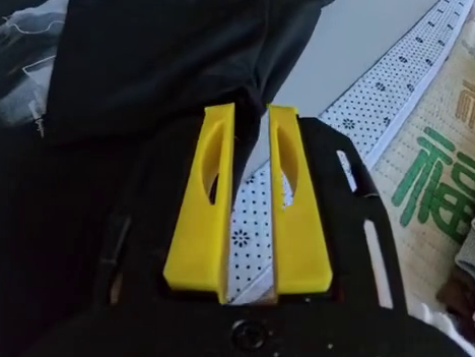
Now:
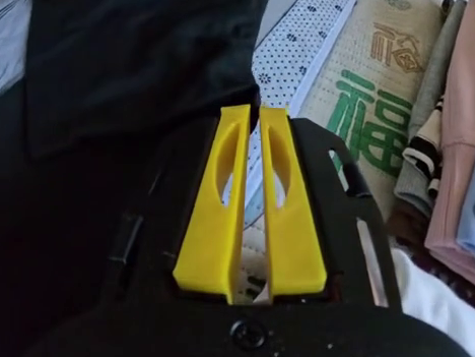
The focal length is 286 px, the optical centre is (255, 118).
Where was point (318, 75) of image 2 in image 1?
[400, 129]
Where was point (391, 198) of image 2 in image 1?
[450, 265]
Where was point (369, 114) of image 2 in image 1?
[445, 175]
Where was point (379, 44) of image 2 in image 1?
[464, 103]
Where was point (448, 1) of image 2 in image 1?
out of view
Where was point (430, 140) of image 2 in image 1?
out of view
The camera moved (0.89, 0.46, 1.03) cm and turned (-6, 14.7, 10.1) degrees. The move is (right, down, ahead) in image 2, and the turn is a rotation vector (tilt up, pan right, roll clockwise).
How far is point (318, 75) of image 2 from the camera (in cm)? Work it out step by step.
Same point in image 1: (400, 129)
Lens distortion: too large to triangulate
Depth ≈ 31.5 cm
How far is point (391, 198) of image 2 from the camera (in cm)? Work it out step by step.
Same point in image 1: (450, 265)
Lens distortion: too large to triangulate
Depth ≈ 25.7 cm
